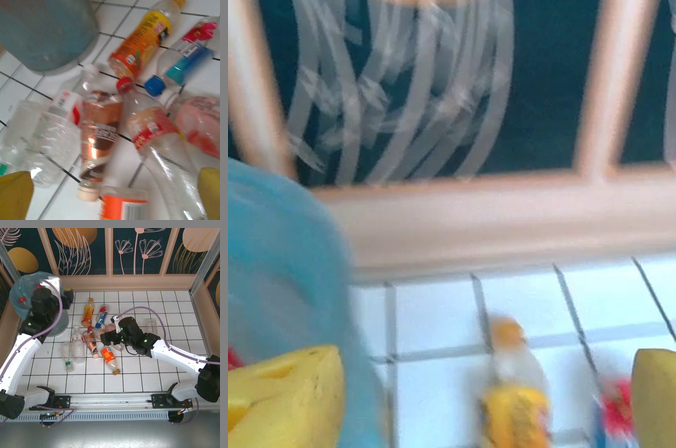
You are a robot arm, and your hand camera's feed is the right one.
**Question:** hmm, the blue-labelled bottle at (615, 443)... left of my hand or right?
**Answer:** right

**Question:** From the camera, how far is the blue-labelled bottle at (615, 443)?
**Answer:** about 40.2cm

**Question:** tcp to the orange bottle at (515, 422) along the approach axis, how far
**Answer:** about 21.2cm

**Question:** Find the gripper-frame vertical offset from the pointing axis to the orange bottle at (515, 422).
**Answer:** 27.9cm down

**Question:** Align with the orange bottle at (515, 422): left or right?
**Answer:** right

